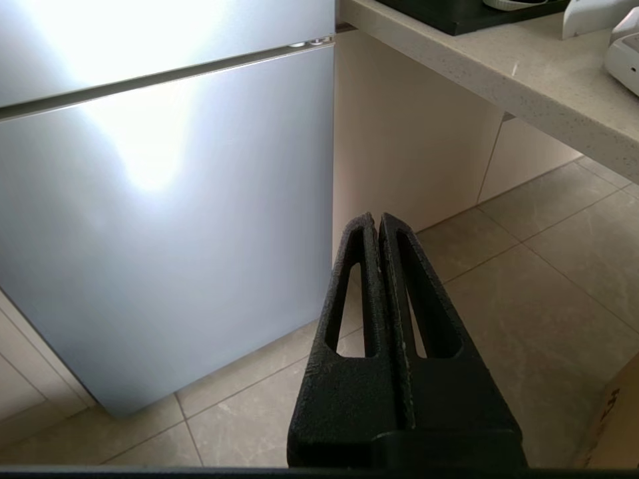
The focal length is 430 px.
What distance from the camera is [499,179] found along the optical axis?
4.812 feet

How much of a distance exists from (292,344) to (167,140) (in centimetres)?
73.4

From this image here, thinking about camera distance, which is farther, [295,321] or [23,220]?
[295,321]

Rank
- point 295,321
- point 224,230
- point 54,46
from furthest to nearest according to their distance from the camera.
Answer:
point 295,321 → point 224,230 → point 54,46

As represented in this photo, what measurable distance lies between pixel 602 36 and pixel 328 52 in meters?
0.416

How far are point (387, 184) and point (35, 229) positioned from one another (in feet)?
2.656

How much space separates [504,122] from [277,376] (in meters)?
0.997

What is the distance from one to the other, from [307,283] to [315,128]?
0.440 m

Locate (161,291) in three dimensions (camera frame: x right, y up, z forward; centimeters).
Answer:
(-31.4, -10.5, 87.3)

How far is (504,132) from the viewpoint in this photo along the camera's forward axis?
1.313 meters

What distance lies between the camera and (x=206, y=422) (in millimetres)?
1086

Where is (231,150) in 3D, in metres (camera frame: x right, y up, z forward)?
(-0.152, 0.156, 0.760)

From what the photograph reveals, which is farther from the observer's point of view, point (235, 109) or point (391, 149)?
point (391, 149)

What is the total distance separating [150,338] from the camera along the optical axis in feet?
3.089

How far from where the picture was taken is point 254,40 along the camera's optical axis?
659 mm

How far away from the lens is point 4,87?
1.777ft

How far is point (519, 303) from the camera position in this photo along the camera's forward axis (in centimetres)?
131.5

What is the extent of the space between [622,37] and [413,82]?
21.22 inches

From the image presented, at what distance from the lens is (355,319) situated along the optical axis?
4.090 feet

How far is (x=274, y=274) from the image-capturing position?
40.32 inches

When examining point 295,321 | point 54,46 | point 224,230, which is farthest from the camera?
point 295,321

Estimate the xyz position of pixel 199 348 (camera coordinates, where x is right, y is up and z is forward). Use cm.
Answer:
(-28.9, -26.4, 105.0)
